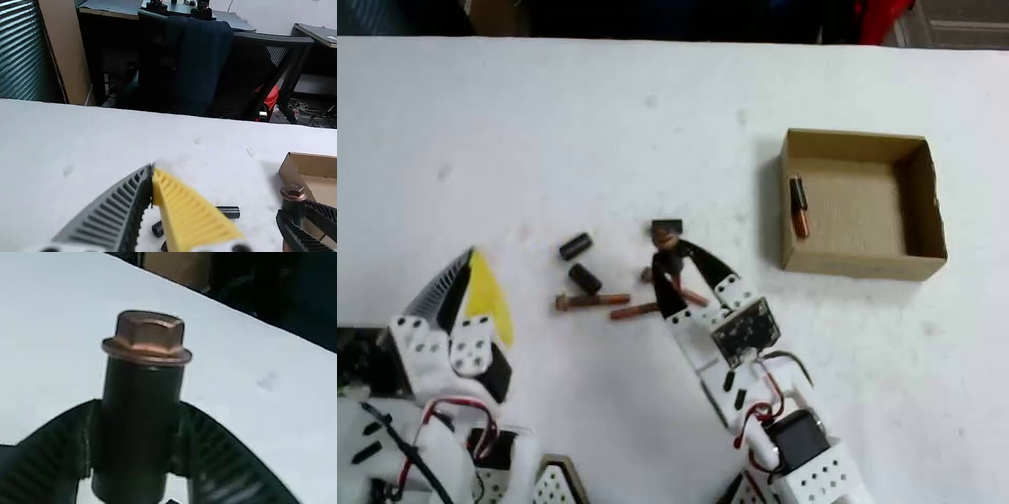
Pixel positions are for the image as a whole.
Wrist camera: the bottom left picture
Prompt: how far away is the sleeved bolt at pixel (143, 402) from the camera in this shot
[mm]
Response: 112 mm.

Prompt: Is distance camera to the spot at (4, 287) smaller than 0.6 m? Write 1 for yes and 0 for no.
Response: 1

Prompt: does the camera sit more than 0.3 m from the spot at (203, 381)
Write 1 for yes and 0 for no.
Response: 1

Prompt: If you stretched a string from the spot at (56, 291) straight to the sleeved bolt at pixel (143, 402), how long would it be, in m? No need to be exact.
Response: 0.36 m.

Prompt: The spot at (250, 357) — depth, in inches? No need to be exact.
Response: 16 in.

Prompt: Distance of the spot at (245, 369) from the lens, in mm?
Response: 401 mm.

